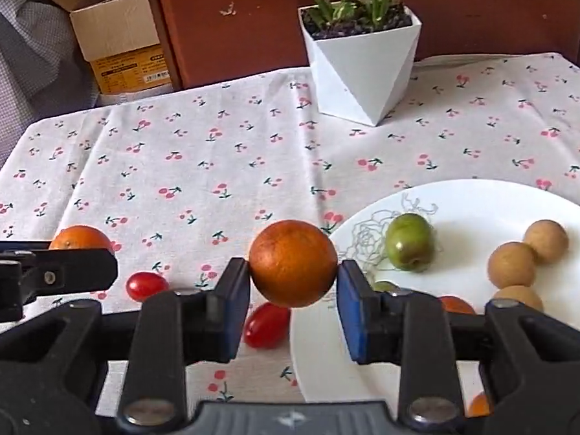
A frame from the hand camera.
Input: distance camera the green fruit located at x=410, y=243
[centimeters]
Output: Approximately 25cm
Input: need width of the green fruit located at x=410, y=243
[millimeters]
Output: Approximately 28mm
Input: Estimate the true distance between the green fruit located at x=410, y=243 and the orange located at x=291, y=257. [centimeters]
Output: Approximately 14cm
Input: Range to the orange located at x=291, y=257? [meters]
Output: Approximately 0.14m
